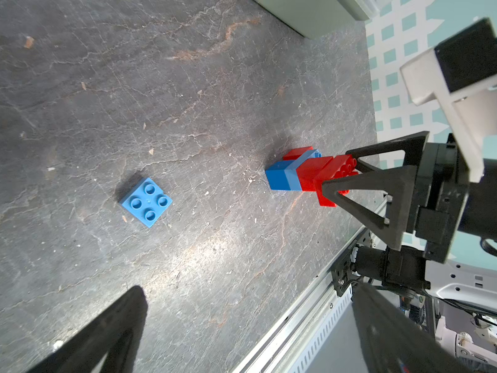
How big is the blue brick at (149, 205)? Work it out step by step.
Physical span ≈ 3.3 cm
Edges: (132, 189), (160, 215)
Span in pixels = √((160 - 132)² + (215 - 189)²) = 38 px
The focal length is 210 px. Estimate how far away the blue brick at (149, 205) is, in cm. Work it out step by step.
Distance from the camera = focal length × physical span / span in pixels = 210 × 3.3 / 38 = 18.2 cm
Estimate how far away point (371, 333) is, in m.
0.082
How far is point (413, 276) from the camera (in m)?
0.397
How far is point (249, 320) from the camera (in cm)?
29.2
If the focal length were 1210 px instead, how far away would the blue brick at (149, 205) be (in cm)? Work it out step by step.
Distance from the camera = focal length × physical span / span in pixels = 1210 × 3.3 / 38 = 105.1 cm
